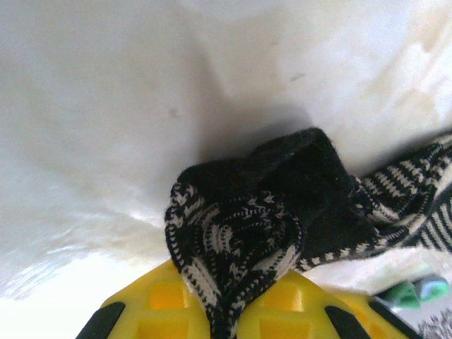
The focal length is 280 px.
Operator: distance left right from fingers to the black white-striped cloth sock seen at (250, 219), in centimeters?
Robot: right 0.7 centimetres
